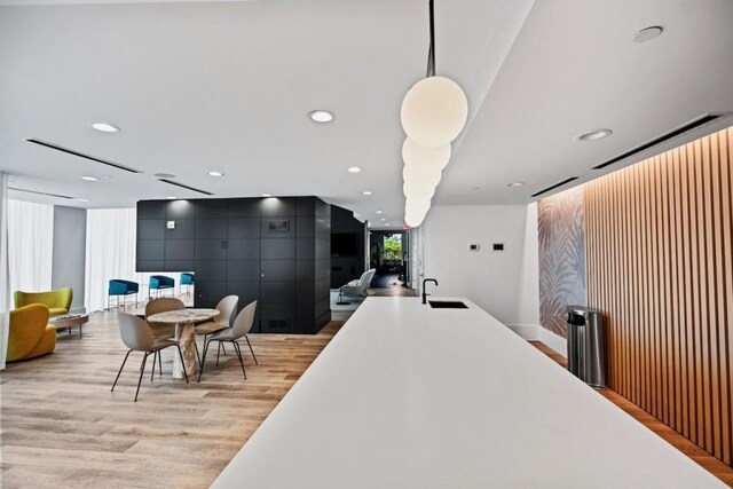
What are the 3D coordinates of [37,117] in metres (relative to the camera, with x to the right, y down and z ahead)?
(-2.46, -0.95, 2.38)

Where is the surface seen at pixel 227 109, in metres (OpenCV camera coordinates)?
(-0.98, -0.95, 2.25)

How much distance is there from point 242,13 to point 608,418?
79.7 inches

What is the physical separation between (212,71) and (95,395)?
358cm

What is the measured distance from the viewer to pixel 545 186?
4062mm

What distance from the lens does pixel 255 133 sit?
2.72 m

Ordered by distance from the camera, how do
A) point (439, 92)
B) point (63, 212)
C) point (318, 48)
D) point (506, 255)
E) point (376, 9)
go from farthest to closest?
point (63, 212) > point (506, 255) > point (318, 48) > point (376, 9) > point (439, 92)

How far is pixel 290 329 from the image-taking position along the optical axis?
19.6 feet

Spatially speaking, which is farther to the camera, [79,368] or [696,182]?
[79,368]

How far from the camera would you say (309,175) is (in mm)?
4273

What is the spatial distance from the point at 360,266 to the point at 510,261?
7.24 metres

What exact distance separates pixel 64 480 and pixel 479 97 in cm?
356

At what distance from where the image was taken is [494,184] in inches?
159

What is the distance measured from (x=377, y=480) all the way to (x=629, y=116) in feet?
7.88

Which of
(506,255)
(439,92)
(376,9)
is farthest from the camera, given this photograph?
(506,255)

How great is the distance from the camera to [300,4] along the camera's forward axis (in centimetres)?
130

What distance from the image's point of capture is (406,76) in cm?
183

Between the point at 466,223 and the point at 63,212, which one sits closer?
the point at 466,223

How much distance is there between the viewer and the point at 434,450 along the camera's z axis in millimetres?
863

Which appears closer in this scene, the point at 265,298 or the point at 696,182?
the point at 696,182

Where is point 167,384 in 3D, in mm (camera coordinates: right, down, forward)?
(-2260, 1589, 3631)

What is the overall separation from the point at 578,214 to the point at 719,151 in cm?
207

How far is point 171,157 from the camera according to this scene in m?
3.42
